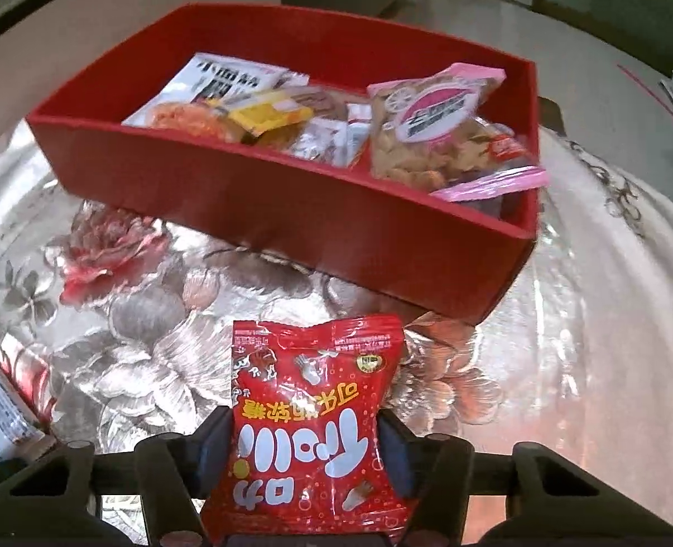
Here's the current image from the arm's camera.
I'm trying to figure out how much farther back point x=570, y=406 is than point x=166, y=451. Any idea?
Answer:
9.5 centimeters
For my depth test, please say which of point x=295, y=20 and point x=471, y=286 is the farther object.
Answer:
point x=295, y=20
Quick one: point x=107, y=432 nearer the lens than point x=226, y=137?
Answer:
yes
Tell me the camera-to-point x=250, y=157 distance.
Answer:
16.4 centimeters
